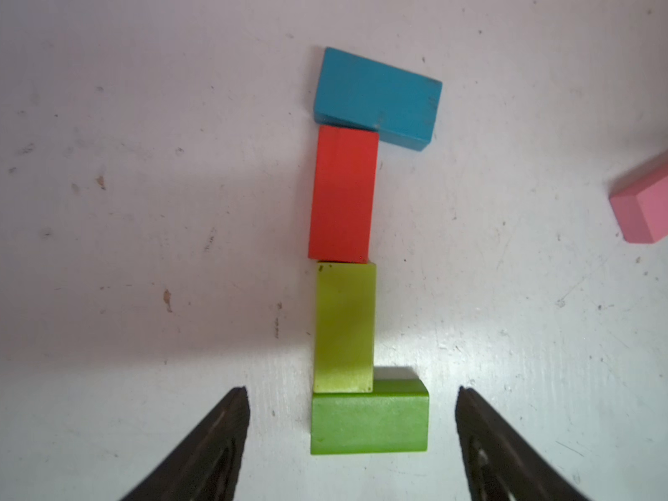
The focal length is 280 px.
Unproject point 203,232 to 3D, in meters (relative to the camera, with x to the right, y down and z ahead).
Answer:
(-0.065, -0.008, 0.144)

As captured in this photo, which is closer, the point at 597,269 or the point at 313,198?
the point at 313,198

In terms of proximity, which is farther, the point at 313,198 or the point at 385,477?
the point at 385,477

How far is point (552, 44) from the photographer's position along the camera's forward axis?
146 mm

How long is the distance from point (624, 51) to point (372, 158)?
161 millimetres

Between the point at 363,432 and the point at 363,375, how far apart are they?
27 mm

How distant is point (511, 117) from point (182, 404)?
0.224m

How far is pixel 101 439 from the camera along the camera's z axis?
147 mm

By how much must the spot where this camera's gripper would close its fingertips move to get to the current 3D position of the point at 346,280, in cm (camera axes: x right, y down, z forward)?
(0.1, -3.6, 3.8)

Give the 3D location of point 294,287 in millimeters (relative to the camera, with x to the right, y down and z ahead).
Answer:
(-20, 18, 147)

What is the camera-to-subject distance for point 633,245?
0.154 meters

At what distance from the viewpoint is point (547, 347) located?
0.154 m

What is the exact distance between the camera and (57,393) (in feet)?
0.478

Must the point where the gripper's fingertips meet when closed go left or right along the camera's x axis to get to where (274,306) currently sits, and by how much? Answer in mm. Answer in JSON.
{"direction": "left", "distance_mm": 36}

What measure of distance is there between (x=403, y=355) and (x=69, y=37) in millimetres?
220

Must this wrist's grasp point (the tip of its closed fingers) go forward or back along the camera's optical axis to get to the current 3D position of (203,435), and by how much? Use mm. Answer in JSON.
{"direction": "back", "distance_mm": 21}

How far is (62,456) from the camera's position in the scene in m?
0.147

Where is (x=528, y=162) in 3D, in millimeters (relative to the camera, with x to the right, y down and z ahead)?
(108, -46, 149)

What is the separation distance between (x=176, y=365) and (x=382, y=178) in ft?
0.454

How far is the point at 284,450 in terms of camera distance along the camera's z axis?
0.151 m

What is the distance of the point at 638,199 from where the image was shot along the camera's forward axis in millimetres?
138

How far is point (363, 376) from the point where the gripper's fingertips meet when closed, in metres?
0.043

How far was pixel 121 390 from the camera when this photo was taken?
0.147m

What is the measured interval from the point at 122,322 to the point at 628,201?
27.1cm
